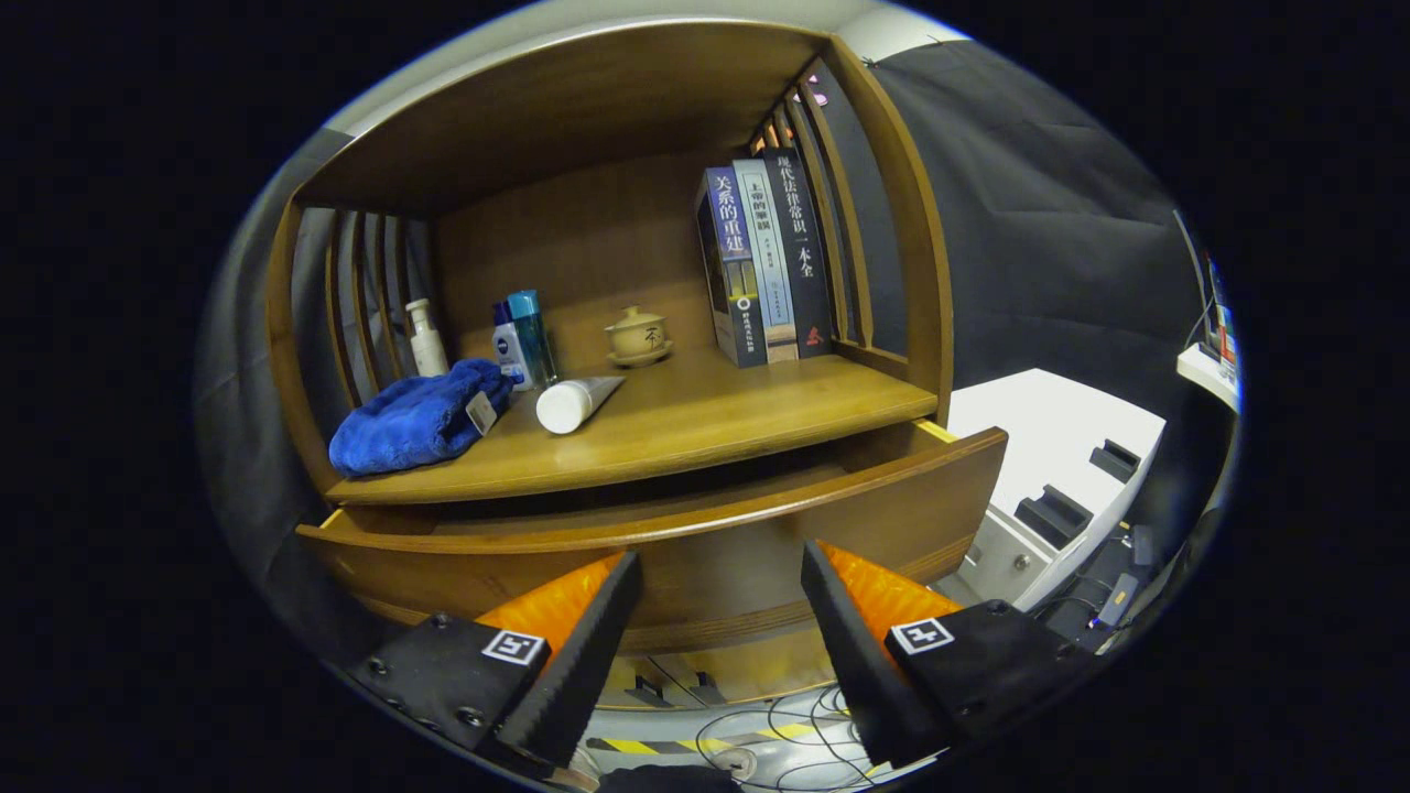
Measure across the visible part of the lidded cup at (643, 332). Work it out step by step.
Actual size ≈ 7.6 cm
Edges: (608, 338), (666, 329)
Size in the image = √((666 - 608)² + (338 - 329)²) = 59 px
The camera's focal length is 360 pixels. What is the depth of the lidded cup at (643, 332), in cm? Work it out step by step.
Depth = focal length × actual size / size in the image = 360 × 7.6 / 59 = 46.4 cm
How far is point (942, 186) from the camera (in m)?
0.70
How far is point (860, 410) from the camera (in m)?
0.22
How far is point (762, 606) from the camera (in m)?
0.15
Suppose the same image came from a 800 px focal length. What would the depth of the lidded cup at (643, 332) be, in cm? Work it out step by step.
Depth = focal length × actual size / size in the image = 800 × 7.6 / 59 = 103.1 cm
